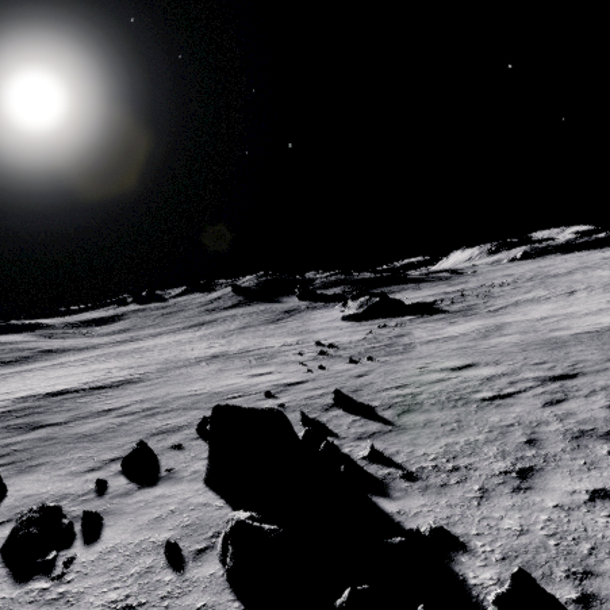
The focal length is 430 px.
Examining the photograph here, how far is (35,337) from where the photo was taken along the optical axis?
72.3m

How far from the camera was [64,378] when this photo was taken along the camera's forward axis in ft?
85.2

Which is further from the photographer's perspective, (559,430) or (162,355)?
(162,355)

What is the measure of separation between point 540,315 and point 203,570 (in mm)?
22995

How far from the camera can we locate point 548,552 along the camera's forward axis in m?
5.07

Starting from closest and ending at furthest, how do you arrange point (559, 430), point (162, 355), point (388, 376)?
point (559, 430) → point (388, 376) → point (162, 355)

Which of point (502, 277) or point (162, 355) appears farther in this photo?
point (502, 277)

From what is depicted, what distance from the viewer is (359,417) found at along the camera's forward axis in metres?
10.8

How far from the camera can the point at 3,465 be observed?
34.2ft

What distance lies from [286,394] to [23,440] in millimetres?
8147

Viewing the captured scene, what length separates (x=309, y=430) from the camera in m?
9.28

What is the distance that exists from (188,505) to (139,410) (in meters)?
8.46

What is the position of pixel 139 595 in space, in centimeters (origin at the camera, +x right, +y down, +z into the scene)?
(-187, 323, 492)

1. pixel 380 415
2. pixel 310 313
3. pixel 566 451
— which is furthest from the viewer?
pixel 310 313

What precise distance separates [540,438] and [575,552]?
346 cm

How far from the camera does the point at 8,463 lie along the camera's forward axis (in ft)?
34.7

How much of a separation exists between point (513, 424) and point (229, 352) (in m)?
20.8

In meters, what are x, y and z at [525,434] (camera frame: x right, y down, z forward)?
(3.96, 2.34, 8.50)

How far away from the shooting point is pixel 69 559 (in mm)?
5740

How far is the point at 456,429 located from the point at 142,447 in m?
6.63

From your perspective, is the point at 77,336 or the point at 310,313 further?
the point at 77,336

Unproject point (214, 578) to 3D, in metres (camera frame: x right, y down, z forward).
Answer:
(-1.07, 3.13, 5.13)

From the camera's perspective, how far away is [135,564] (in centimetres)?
555
